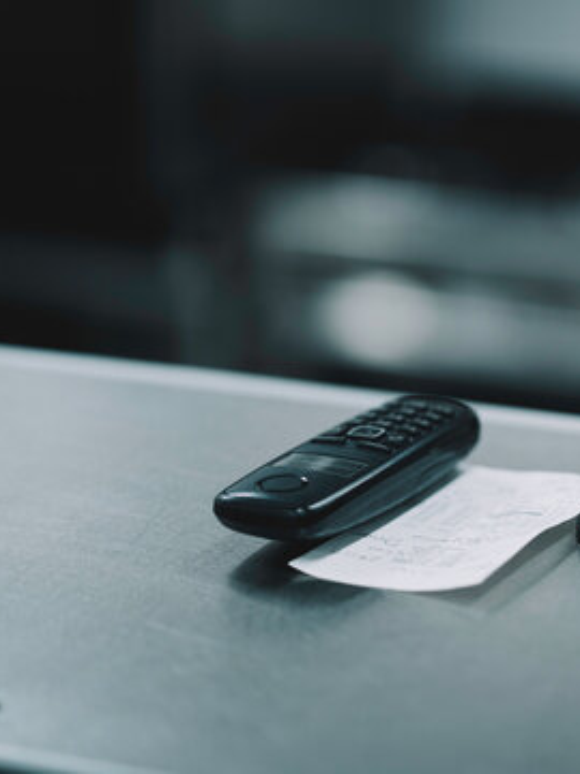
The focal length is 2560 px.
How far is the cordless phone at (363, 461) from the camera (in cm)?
101.7
